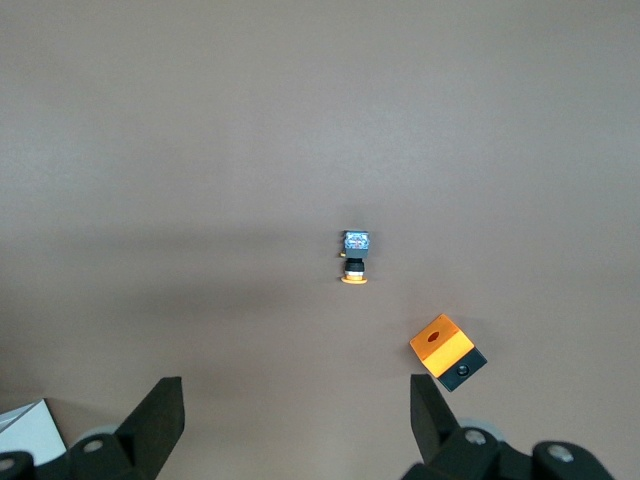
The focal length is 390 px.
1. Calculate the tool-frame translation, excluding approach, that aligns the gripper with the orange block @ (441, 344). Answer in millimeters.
It's 183 mm right and 130 mm down.
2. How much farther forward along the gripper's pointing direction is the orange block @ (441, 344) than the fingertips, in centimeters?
37.0 cm in the pointing direction.
